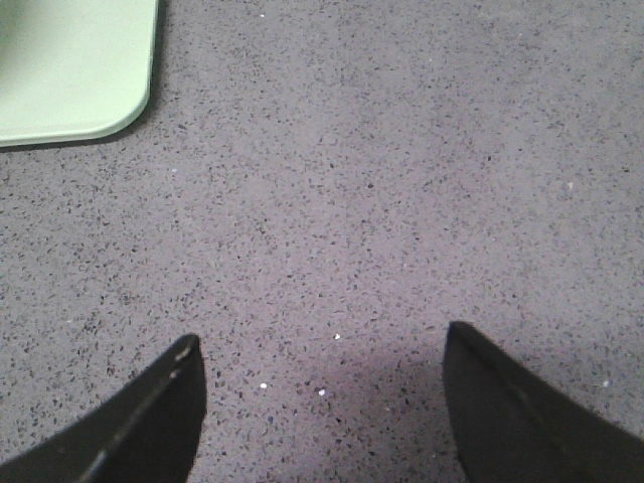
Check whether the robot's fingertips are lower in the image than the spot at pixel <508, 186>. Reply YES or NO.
YES.
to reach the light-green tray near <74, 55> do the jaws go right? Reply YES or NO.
NO.
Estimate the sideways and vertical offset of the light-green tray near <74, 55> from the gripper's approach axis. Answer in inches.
Left: 6.8 in, up: 2.5 in.
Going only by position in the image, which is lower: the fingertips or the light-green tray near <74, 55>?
The fingertips.
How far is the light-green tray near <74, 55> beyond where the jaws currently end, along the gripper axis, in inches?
10.5 in.
